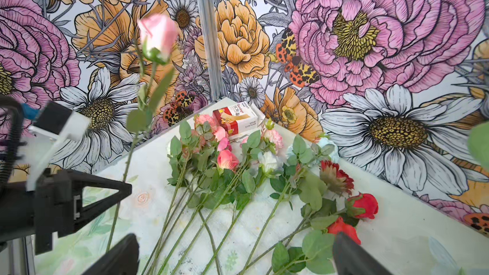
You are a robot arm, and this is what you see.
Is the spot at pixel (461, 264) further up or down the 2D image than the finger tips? Down
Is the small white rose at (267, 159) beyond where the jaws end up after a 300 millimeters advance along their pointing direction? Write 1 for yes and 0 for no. 1
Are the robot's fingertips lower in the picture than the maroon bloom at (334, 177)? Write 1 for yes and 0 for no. 1
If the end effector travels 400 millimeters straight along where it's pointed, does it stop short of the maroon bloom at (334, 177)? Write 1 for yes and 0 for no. 0
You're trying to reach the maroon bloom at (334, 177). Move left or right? Right
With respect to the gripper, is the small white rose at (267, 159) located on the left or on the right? Right
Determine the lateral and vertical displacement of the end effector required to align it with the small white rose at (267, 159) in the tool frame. Right by 82 millimeters / down by 205 millimeters
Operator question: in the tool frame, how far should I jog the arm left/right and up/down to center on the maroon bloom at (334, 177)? Right by 230 millimeters / down by 208 millimeters
